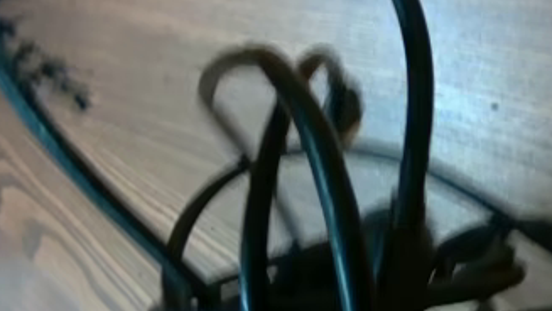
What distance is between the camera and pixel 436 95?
11.62 inches

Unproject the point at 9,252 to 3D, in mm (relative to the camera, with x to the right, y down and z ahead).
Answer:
(-300, 113, 673)

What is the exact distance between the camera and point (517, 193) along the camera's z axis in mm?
252

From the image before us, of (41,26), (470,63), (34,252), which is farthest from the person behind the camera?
(41,26)

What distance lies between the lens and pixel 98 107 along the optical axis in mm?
570

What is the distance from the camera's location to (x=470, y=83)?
0.282 metres

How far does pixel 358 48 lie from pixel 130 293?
0.942ft

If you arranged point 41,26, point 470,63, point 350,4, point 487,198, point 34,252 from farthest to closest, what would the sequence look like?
point 41,26 → point 34,252 → point 350,4 → point 470,63 → point 487,198

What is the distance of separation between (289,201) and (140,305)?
0.182 meters

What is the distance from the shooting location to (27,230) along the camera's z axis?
2.115ft

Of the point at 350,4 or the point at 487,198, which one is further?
the point at 350,4

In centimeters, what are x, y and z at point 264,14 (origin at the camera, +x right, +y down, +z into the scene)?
(-0.6, -10.1, 41.3)

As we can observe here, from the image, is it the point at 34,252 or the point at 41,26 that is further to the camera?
the point at 41,26

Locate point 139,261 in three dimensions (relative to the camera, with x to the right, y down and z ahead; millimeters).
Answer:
(-112, 90, 477)

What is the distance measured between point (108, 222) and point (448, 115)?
0.347 metres

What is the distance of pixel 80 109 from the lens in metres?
0.598

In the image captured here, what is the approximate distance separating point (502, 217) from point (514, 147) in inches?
1.37

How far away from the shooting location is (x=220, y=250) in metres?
0.405

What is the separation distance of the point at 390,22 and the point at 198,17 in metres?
0.197

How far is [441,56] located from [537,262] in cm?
12.4

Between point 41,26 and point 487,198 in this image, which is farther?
point 41,26

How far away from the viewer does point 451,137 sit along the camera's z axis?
284mm

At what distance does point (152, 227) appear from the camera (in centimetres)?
47.0
